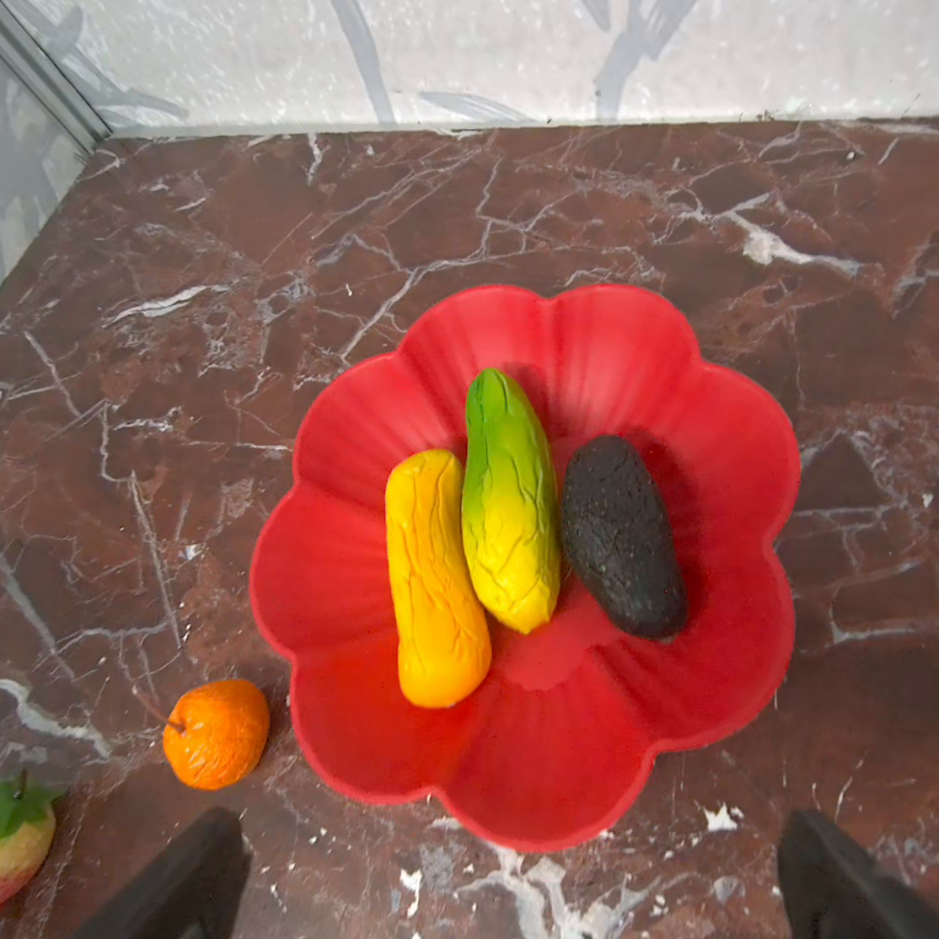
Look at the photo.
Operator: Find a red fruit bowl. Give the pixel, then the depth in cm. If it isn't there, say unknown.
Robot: [593, 350], 30.5 cm
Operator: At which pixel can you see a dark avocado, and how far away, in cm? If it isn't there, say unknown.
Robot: [623, 533], 24.5 cm
